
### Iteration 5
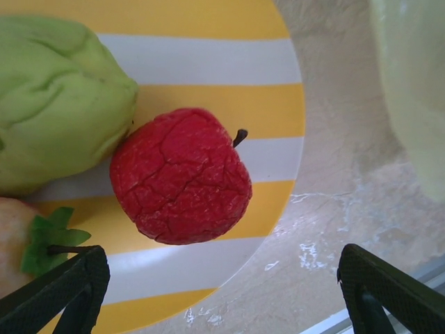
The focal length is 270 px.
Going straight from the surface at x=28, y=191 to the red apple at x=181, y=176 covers 0.080 metres.
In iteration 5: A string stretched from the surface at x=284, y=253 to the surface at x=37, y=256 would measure 0.149 metres.
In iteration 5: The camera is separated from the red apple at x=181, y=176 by 0.109 metres.

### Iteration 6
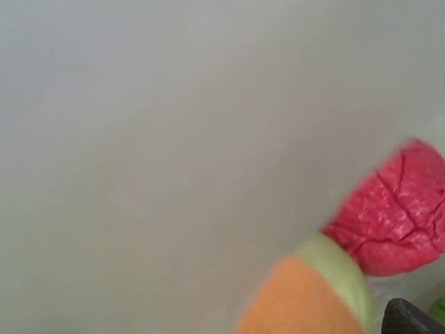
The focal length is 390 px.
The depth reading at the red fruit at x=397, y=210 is 0.145 metres.
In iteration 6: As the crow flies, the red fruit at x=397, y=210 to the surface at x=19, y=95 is 0.184 metres.
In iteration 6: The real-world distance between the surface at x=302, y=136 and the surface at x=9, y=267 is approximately 0.158 metres.
